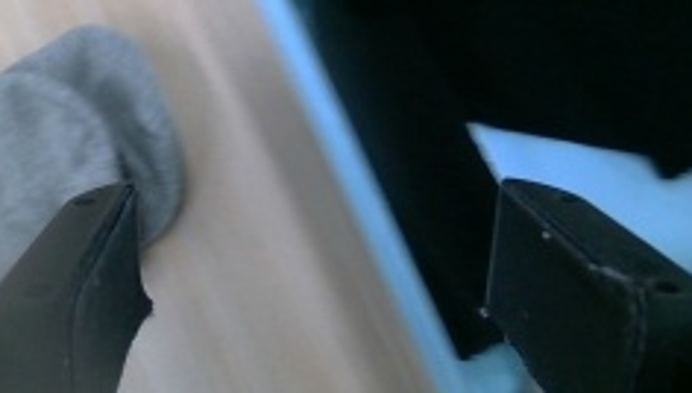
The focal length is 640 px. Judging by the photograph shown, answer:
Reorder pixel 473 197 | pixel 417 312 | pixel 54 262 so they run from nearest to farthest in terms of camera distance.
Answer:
1. pixel 54 262
2. pixel 417 312
3. pixel 473 197

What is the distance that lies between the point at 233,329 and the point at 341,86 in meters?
0.093

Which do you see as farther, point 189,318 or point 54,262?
point 189,318

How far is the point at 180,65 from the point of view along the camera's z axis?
0.728 feet

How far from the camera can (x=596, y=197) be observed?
0.217 metres

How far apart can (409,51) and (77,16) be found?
122mm

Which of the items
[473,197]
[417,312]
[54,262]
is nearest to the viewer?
[54,262]

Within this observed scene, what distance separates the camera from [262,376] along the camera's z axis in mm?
219

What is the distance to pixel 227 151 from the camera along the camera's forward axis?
0.221 meters

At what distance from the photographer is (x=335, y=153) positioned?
13.7cm

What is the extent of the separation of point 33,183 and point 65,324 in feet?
0.514

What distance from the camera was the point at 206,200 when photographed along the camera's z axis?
0.723 ft

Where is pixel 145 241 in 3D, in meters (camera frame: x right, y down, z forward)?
(-0.071, 0.016, 0.216)

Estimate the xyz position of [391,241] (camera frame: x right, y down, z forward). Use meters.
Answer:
(0.009, 0.010, 0.137)

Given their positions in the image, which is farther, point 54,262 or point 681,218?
point 681,218

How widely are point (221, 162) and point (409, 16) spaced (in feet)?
0.260

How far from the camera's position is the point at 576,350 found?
0.083 m

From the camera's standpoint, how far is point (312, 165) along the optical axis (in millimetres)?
220

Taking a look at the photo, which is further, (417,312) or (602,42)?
(602,42)

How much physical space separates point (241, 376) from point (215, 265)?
0.130 ft

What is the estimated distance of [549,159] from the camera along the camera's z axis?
218 millimetres

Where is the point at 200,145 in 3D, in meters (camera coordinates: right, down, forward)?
(-0.052, -0.018, 0.221)

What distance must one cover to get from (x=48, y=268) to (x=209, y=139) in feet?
0.498
